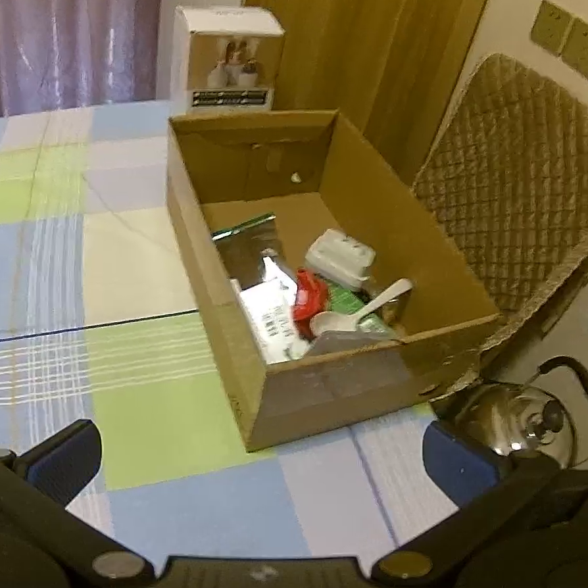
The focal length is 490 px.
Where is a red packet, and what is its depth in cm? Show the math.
Pixel: (312, 292)
Edge pixels: (306, 340), (314, 273)
Apparent size = sqrt((314 - 306)**2 + (340 - 273)**2) = 67 px
True size ~ 6.2 cm
Distance = focal length * true size / apparent size = 490 * 6.2 / 67 = 45.3 cm
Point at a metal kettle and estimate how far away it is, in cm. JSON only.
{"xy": [529, 420], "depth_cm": 64.8}
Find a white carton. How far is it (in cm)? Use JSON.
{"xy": [230, 62], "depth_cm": 60.6}
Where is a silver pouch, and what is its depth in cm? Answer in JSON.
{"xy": [250, 256], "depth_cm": 49.1}
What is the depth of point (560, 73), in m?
0.682
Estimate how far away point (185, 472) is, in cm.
39.0
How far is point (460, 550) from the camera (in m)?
0.063
